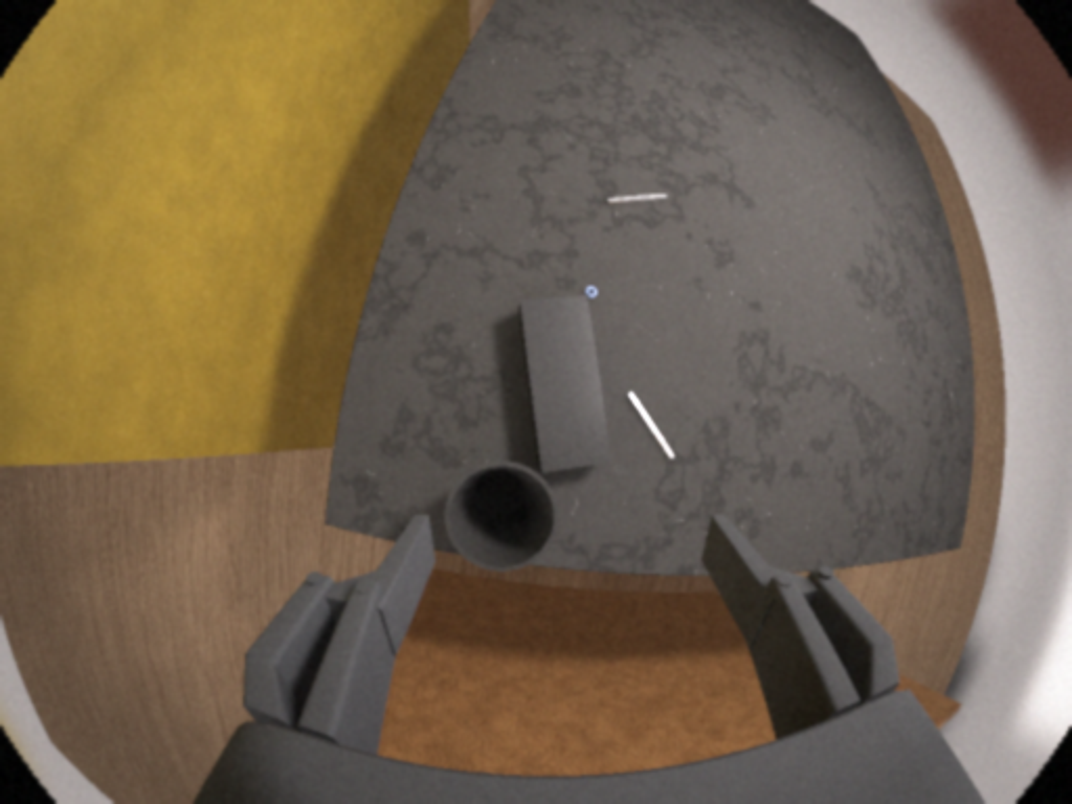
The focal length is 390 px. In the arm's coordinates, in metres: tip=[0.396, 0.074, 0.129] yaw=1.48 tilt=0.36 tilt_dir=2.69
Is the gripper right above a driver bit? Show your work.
Driver bit: pixel (650, 426)
Where the gripper would land: (524, 479)
Error right in the picture ≈ 0.122 m
Error up in the picture ≈ 0.045 m
Picture right, in the arm's axes = (cos(yaw), sin(yaw)) = (cos(1.48), sin(1.48)) = (0.091, 0.996)
Picture up, in the arm's axes = (-sin(yaw), cos(yaw)) = (-0.996, 0.091)
Move = error right × picture right + error up × picture up = 0.122 × (0.091, 0.996) + 0.045 × (-0.996, 0.091) = (-0.034, 0.126) m
New position = tip + move = (0.396, 0.074) + (-0.034, 0.126) = (0.362, 0.200) m
Distance to move = √((-0.034)² + 0.126²) = 0.131 m
Lined up (within 0.02 m)? 0.131 ≥ 0.02, so no
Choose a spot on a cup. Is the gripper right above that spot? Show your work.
Cup: pixel (501, 516)
Where the gripper would land: (524, 479)
Error right in the picture ≈ -0.018 m
Error up in the picture ≈ -0.038 m
Picture right, in the arm's axes = (cos(yaw), sin(yaw)) = (cos(1.48), sin(1.48)) = (0.091, 0.996)
Picture up, in the arm's axes = (-sin(yaw), cos(yaw)) = (-0.996, 0.091)
Move = error right × picture right + error up × picture up = -0.018 × (0.091, 0.996) + (-0.038) × (-0.996, 0.091) = (0.036, -0.021) m
New position = tip + move = (0.396, 0.074) + (0.036, -0.021) = (0.432, 0.053) m
Distance to move = √(0.036² + (-0.021)²) = 0.042 m
Lined up (within 0.02 m)? 0.042 ≥ 0.02, so no
